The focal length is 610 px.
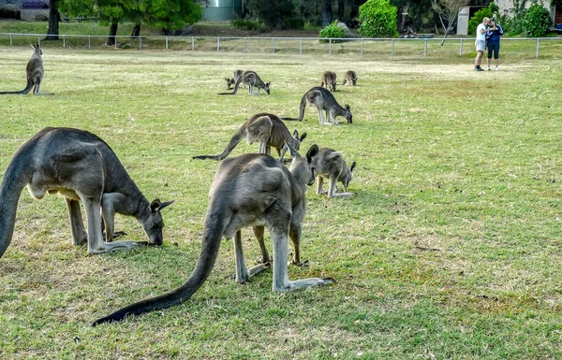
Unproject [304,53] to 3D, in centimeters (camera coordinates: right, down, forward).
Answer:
(128, -678, 3269)

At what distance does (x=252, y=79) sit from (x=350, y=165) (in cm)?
862

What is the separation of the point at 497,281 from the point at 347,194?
2.46 meters

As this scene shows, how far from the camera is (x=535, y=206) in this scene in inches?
240

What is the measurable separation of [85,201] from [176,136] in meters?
5.39

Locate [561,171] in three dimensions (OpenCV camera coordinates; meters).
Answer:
(3.45, -0.10, 7.48)

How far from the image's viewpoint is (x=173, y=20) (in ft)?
124

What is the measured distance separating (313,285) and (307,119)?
799 centimetres

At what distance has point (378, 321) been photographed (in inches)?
146

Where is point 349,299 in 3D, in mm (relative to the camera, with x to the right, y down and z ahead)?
(454, 790, 4016)

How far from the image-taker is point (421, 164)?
7988 millimetres

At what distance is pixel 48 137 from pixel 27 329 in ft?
5.04

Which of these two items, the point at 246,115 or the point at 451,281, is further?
the point at 246,115

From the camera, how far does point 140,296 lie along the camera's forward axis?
408 centimetres

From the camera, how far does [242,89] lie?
17.8 metres

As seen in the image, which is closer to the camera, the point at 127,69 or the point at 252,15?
the point at 127,69

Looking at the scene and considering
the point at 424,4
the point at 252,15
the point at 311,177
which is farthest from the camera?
the point at 252,15

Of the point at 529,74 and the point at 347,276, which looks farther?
the point at 529,74

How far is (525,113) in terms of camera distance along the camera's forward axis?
1207cm

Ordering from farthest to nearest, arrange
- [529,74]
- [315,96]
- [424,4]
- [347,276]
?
1. [424,4]
2. [529,74]
3. [315,96]
4. [347,276]

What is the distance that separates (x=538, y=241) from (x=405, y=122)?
21.2 ft

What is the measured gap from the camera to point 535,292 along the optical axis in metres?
4.15

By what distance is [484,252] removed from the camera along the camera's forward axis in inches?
193
